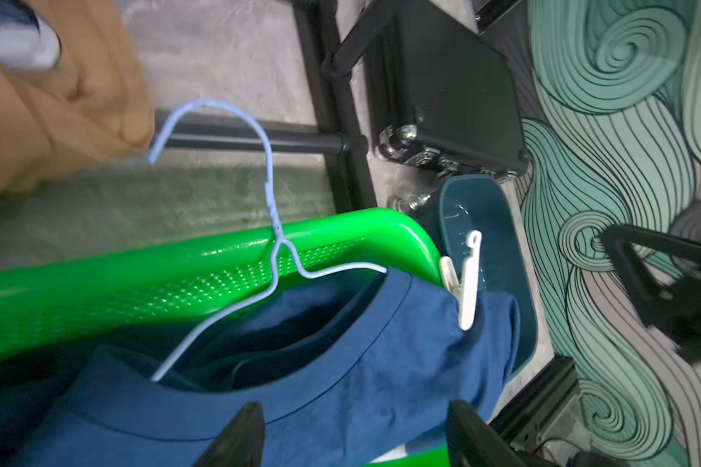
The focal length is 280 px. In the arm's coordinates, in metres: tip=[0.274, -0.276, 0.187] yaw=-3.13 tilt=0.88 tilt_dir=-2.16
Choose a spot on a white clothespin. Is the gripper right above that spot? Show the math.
White clothespin: at (468, 282)
Spot straight below the gripper: (259, 365)
Offset right in the picture: about 0.144 m
Offset up in the picture: about 0.053 m
Picture right, in the arm's axes = (cos(yaw), sin(yaw)) = (cos(-3.13), sin(-3.13)) = (-1.000, -0.012)
Picture up, in the arm's axes = (-sin(yaw), cos(yaw)) = (0.012, -1.000)
Move = offset right * picture right + offset up * picture up = 0.144 * (-1.000, -0.012) + 0.053 * (0.012, -1.000) = (-0.143, -0.055) m
Target = tip + move = (0.274, -0.276) + (-0.143, -0.055) = (0.131, -0.331) m
Length of the move = sqrt((-0.143)^2 + (-0.055)^2) = 0.153 m
Lined up (within 0.02 m)? 0.153 >= 0.02, so no
